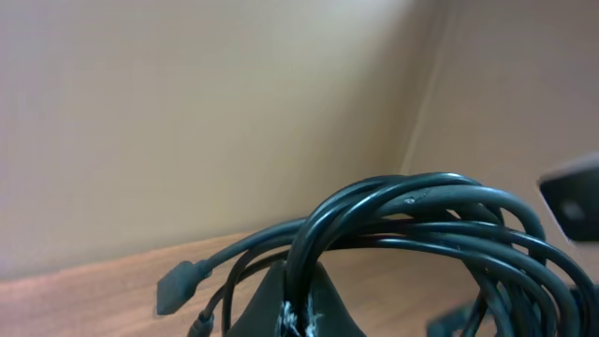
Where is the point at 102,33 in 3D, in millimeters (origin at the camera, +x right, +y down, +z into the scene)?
(-288, -198, 437)

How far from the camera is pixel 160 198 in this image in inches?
23.13

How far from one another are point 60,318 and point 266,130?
0.465m

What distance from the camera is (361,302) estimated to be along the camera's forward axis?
571mm

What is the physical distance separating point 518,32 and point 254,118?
0.627 meters

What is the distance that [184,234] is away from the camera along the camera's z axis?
649 millimetres

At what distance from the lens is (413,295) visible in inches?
23.95

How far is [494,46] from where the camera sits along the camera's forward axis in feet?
2.367

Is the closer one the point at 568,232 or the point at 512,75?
the point at 568,232

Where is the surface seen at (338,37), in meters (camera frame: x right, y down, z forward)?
(0.082, -0.284, 0.653)

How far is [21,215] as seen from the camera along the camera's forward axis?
18.68 inches

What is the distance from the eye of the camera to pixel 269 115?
64.1 cm

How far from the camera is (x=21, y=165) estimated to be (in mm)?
450

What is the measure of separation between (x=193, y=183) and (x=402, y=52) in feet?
1.975

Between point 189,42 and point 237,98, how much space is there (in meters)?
0.129

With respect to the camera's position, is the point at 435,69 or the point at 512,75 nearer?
the point at 512,75

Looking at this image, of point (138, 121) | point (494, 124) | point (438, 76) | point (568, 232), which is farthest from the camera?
point (438, 76)
